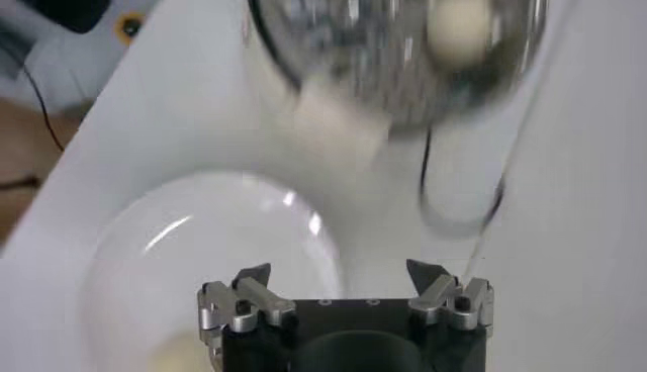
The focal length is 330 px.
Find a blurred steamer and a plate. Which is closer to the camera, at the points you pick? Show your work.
Blurred steamer: pixel (393, 60), depth: about 35.9 cm
Plate: pixel (203, 253), depth: about 42.6 cm
Comparison: 35.9 < 42.6
Answer: blurred steamer
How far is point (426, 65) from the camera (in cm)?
36.8
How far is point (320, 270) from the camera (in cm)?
46.3
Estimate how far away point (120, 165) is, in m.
0.405
